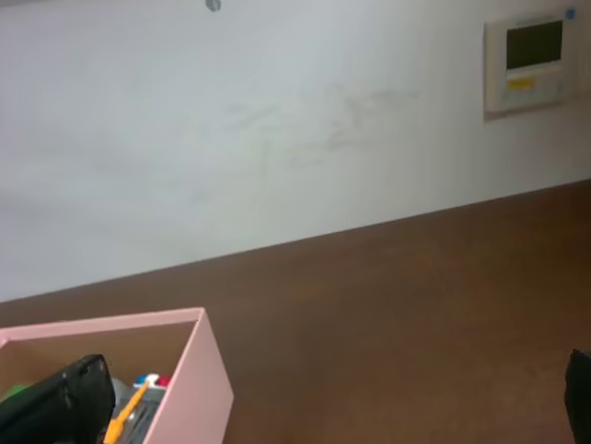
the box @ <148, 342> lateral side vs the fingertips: left
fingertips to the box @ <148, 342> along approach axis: 0.220 meters
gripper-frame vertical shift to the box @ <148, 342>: down: 0.180 meters
